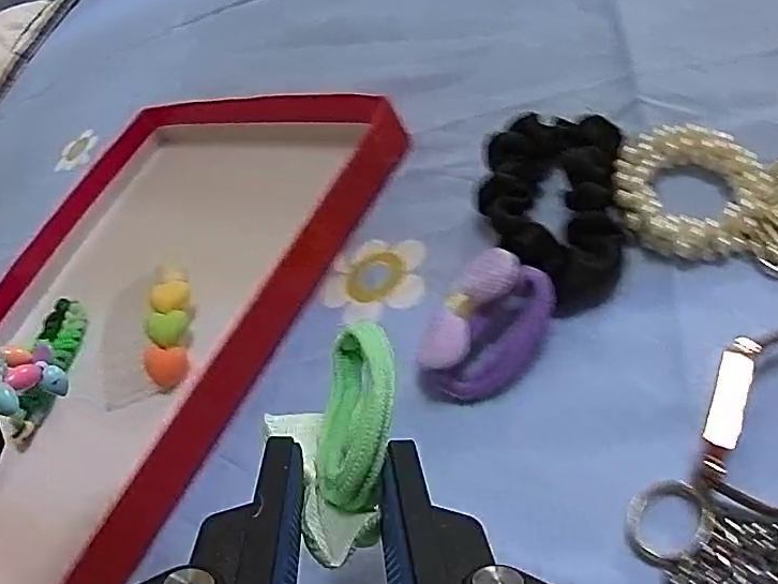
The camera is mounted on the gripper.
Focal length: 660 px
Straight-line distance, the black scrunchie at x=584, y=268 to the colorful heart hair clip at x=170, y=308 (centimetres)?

~18.1 centimeters.

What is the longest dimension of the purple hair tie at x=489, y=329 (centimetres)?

~5.0 centimeters.

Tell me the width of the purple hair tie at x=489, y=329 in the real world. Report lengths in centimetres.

~3.6 centimeters.

